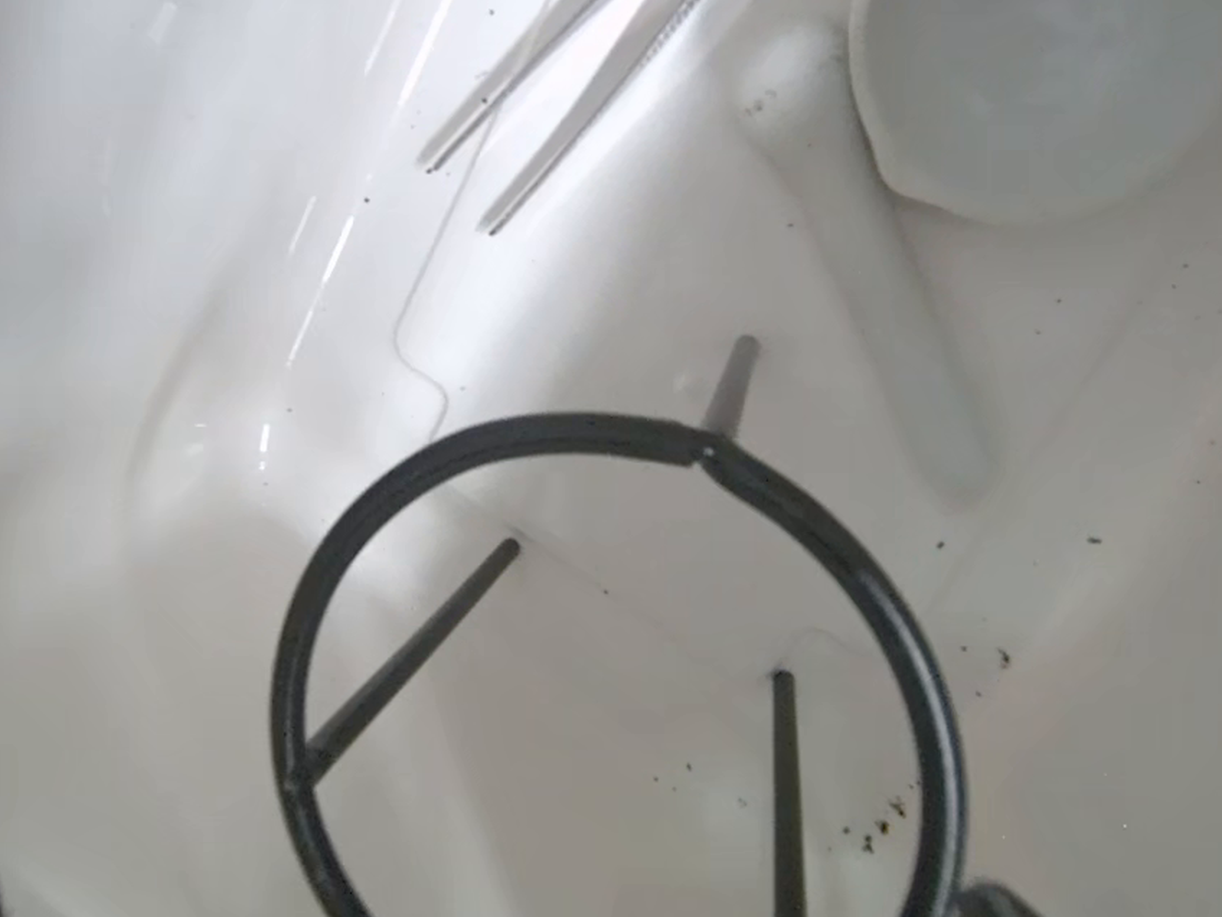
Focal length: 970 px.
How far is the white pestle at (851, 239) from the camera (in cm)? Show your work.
Actual size ≈ 10.1 cm
Edges: (777, 36), (946, 499)
Size in the image = √((946 − 777)² + (499 − 36)²) = 493 px
Distance = focal length × actual size / size in the image = 970 × 10.1 / 493 = 19.9 cm
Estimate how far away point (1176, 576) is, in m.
0.20
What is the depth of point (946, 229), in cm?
20.2
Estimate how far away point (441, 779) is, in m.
0.20
